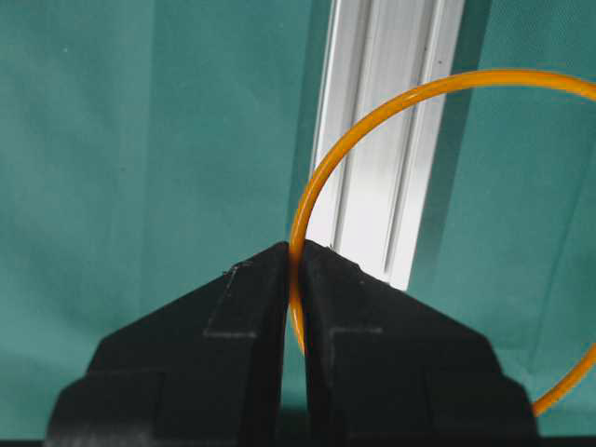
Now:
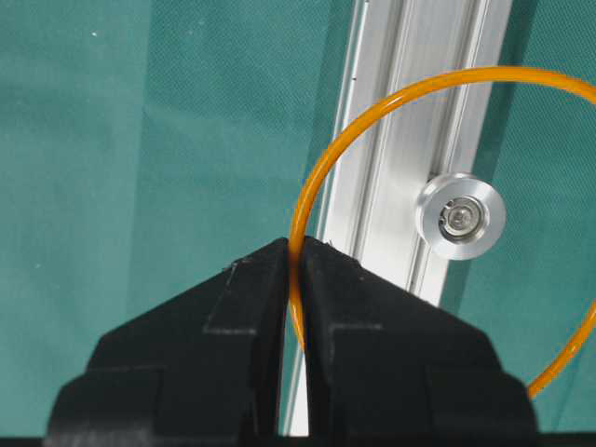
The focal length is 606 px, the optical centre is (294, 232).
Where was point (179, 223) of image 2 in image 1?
out of view
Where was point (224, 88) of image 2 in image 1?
out of view
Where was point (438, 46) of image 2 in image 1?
out of view
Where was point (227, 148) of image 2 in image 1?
out of view
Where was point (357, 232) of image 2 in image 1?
out of view
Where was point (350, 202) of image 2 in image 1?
out of view
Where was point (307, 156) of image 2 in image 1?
out of view
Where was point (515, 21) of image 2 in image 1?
out of view
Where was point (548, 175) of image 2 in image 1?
out of view
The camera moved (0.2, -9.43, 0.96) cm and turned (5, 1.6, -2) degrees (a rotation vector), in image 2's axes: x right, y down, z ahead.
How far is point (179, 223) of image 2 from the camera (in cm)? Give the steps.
In image 1: out of view, so can't triangulate
Depth by eye ~ 29.7 cm
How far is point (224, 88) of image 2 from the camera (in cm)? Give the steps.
In image 1: out of view, so can't triangulate
Depth by eye ~ 27.4 cm
